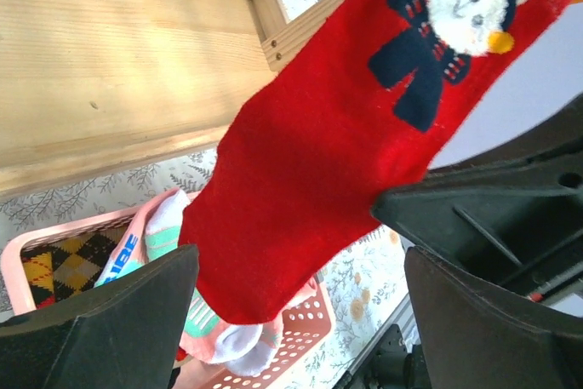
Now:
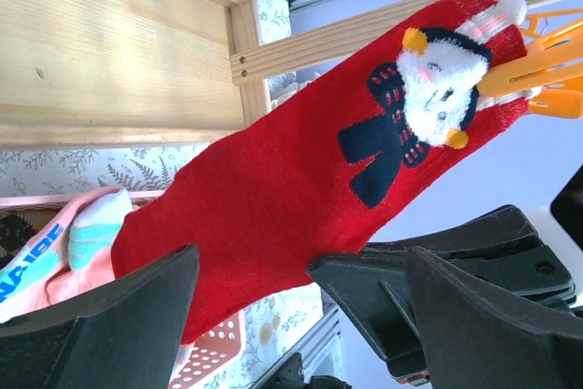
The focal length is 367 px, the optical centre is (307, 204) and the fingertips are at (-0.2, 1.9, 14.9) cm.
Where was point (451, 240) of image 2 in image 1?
[524, 146]
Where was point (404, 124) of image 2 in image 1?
[435, 38]
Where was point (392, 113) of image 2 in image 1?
[418, 27]
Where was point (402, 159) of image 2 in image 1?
[443, 76]
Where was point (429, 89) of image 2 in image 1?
out of view
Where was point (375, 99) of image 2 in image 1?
[397, 13]
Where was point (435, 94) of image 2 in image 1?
out of view
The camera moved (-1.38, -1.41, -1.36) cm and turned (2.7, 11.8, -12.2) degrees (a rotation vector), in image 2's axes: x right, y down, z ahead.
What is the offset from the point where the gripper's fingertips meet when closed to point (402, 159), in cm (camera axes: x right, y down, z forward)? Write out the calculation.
In image 1: (443, 76)
Lens distortion: small
Without the rotation = (443, 76) rotated by (-2.7, -11.8, 12.2) degrees = (381, 123)
Shift in y = 123 − 159 = -36 px
Pixels from centre = 123 − 204 = -81 px
Depth = (focal length × move down − pixels from centre × move ahead) ÷ shift = (367 × (-1.41) − (-81) × (-1.36)) ÷ (-36) = (-517.47 − 110.16) ÷ (-36) = -627.63 ÷ (-36) = 17.4 cm
Right of the camera = (x − centre x) × depth ÷ focal length = (402 − 307) × 17.4 ÷ 367 = 4.5 cm
Down from the camera = (y − centre y) × depth ÷ focal length = (159 − 204) × 17.4 ÷ 367 = -2.1 cm
From the fingertips = (right, down, depth) − fingertips = (4.5, -2.1, 17.4) − (-0.2, 1.9, 14.9) = (4.7, -4.0, 2.5) cm
Between the fingers? no
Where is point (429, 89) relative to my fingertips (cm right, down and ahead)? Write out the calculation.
In image 1: out of view, so can't triangulate
Estimated depth ≈ 15.9 cm
Right of the camera = (x − centre x) × depth ÷ focal length = (429 − 307) × 15.9 ÷ 367 = 5.3 cm
Down from the camera = (y − centre y) × depth ÷ focal length = (89 − 204) × 15.9 ÷ 367 = -5.0 cm
From the fingertips = (right, down, depth) − fingertips = (5.3, -5.0, 15.9) − (-0.2, 1.9, 14.9) = (5.5, -6.9, 1.0) cm
Between the fingers? no
